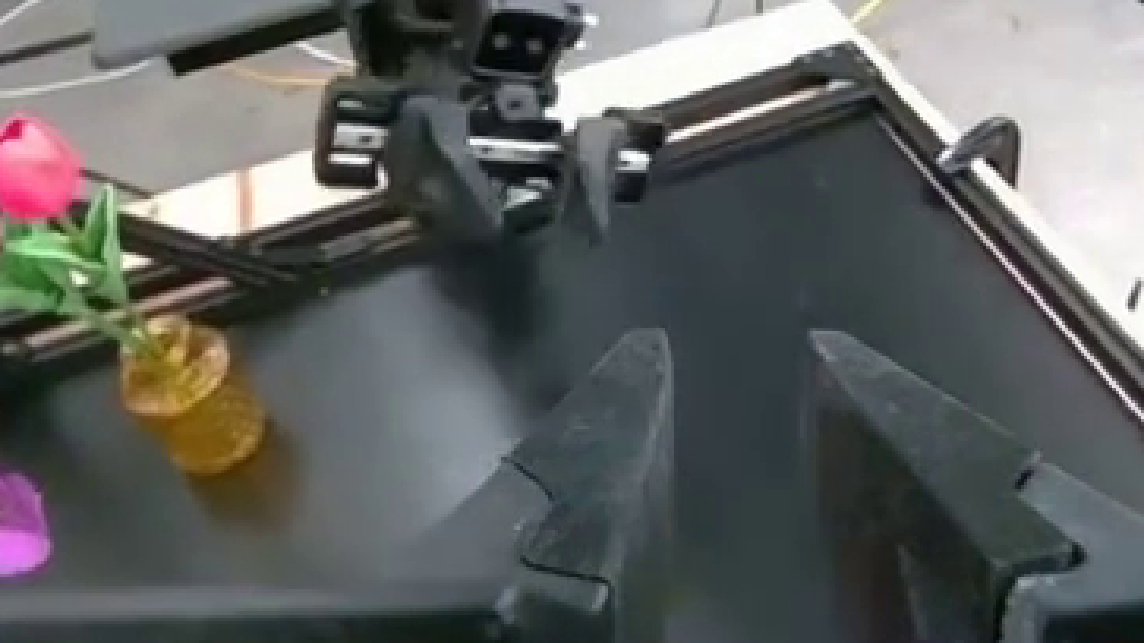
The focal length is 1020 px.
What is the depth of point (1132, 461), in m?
0.604
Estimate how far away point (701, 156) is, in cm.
86.0
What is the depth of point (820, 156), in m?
0.849
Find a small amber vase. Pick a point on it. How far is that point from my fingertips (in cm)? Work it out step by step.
Where the fingertips would meet: at (757, 372), depth ~ 10.9 cm
Small amber vase: at (187, 398), depth ~ 63.9 cm
Forward = object depth - fingertip depth = 63.9 - 10.9 = 53.0 cm
Right of the fingertips ~ -30.7 cm
Down from the fingertips ~ 10.7 cm
Distance = sqrt(forward**2 + right**2 + down**2) = sqrt(53.0**2 + (-30.7)**2 + 10.7**2) = 62.2 cm
